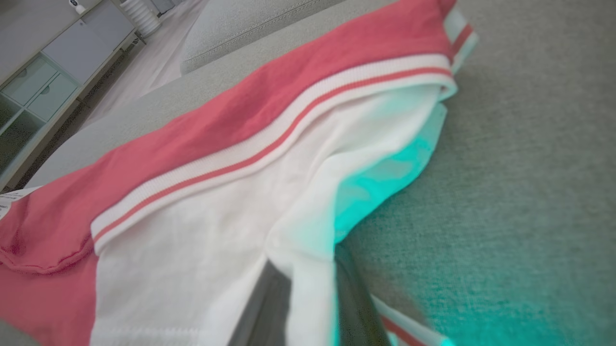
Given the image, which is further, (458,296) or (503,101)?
(503,101)

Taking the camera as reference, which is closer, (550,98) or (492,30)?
(550,98)

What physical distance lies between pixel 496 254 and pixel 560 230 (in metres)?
0.019

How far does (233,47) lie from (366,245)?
474 mm

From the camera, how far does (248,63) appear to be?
23.1 centimetres

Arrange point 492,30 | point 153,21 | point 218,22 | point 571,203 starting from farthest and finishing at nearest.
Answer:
point 153,21 > point 218,22 > point 492,30 > point 571,203

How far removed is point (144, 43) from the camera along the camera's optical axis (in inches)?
98.74

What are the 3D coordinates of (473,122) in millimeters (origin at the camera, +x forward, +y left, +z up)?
(92, -65, 27)

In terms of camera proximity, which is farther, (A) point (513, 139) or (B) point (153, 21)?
(B) point (153, 21)

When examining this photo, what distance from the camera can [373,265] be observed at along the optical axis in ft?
0.266

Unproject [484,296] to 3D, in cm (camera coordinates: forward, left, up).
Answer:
(6.6, -5.0, -3.0)

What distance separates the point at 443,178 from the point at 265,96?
87 millimetres

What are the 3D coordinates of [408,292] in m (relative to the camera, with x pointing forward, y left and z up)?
(0.073, -0.031, -0.031)

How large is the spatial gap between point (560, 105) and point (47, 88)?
2605mm

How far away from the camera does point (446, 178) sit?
0.085 m

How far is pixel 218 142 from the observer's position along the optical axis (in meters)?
0.114

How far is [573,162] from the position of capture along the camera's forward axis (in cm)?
7.2

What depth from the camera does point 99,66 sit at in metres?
1.987

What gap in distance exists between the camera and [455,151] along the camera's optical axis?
8.9cm

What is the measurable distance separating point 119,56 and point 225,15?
2840 millimetres

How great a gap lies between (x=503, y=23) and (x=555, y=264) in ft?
0.394

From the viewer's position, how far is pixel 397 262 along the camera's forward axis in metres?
0.078

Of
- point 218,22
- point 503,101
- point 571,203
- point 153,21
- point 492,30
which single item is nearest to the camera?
point 571,203
